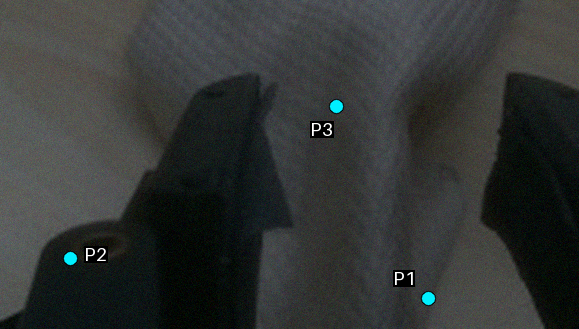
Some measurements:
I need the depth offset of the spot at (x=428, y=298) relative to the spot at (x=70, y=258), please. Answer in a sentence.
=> Relative to the spot at (x=70, y=258), the spot at (x=428, y=298) is further back by 8.2 cm.
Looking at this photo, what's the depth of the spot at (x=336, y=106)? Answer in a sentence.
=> The spot at (x=336, y=106) appears at a camera distance of 13.1 cm.
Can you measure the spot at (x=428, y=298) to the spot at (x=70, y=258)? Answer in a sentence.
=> The distance of the spot at (x=428, y=298) from the spot at (x=70, y=258) is about 9.9 cm.
